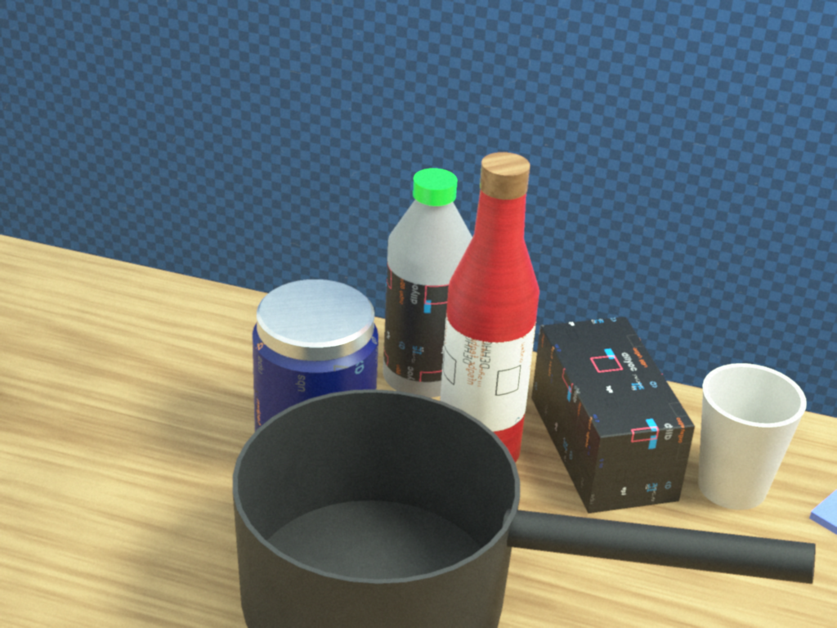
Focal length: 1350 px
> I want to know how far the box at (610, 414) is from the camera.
approximately 0.900 meters
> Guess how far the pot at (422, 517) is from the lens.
approximately 0.904 meters
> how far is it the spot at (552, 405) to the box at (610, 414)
approximately 0.080 meters
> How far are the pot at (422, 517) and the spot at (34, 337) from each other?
approximately 0.358 meters
